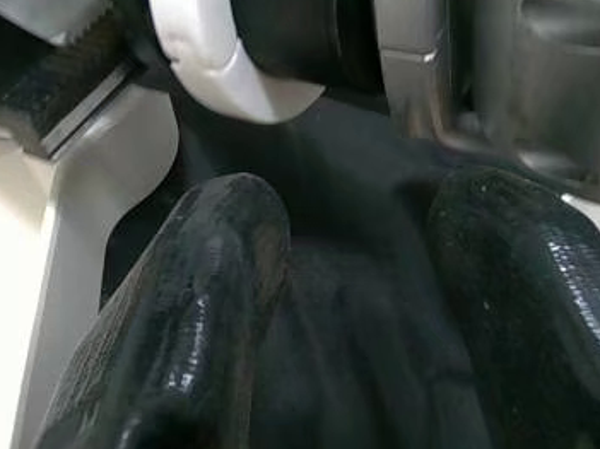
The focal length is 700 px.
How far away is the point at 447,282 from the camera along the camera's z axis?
0.328ft

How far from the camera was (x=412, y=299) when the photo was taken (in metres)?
0.191

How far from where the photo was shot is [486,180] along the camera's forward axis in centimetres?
9.5

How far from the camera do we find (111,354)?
2.48 inches

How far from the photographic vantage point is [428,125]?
0.095 m

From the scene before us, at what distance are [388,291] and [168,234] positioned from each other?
0.386 ft

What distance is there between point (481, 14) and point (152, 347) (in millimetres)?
56

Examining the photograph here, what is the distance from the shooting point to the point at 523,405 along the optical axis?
0.233ft

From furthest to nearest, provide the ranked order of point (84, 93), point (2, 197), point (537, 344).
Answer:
point (2, 197) → point (84, 93) → point (537, 344)

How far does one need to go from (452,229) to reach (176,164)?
134mm

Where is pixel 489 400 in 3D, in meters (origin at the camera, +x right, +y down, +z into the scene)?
(0.022, 0.020, 0.082)

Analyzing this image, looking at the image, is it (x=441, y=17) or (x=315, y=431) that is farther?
(x=315, y=431)

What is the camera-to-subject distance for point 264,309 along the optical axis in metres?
0.090

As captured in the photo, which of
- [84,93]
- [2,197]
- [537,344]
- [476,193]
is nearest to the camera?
[537,344]

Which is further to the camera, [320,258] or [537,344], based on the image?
[320,258]

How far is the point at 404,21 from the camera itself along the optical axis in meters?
0.086

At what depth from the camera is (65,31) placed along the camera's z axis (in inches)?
4.60

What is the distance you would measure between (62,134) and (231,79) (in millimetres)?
40

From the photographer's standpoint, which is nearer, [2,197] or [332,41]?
[332,41]

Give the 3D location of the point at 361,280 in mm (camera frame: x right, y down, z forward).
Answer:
(17, 15, 195)

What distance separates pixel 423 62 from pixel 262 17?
0.024 m

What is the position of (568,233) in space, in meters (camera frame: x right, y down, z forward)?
(0.029, 0.001, 0.076)

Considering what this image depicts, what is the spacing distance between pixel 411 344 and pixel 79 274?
0.281ft
